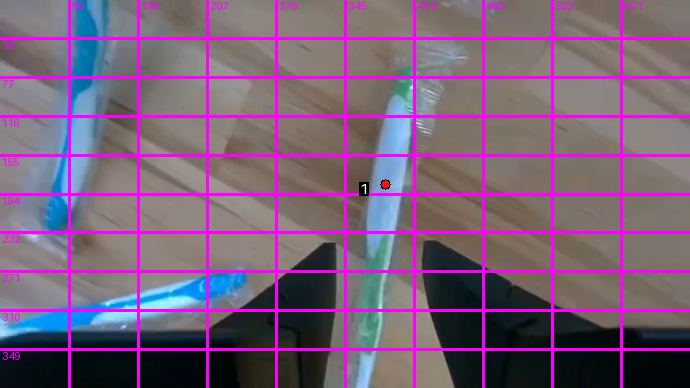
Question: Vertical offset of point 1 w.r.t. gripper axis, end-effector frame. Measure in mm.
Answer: 14 millimeters up.

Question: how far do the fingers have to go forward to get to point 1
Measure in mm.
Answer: 27 millimeters.

